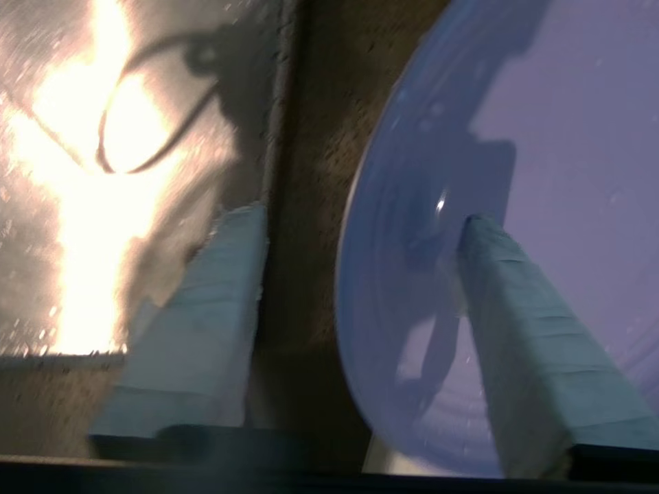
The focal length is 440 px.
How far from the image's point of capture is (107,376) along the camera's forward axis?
1.158 ft

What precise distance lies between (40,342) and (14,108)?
17.7 cm

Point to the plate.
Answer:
(601, 172)

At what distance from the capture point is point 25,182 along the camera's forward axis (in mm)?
307

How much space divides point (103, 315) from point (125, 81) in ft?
0.599

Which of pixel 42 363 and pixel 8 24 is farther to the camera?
pixel 42 363

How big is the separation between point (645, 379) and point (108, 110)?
0.351 metres

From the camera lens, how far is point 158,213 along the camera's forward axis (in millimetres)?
343

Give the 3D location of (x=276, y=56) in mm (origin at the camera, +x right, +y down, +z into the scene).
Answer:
(-40, -142, 329)

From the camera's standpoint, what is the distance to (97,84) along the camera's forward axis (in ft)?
0.985

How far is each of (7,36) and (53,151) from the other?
75mm

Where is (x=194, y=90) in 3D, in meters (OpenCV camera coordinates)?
(-0.099, -0.115, 0.321)

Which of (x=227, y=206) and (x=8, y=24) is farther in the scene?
(x=227, y=206)

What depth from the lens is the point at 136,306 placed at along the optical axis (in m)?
0.360

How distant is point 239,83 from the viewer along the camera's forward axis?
0.329m

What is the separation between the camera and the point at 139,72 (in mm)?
306

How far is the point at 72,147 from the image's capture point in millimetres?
309
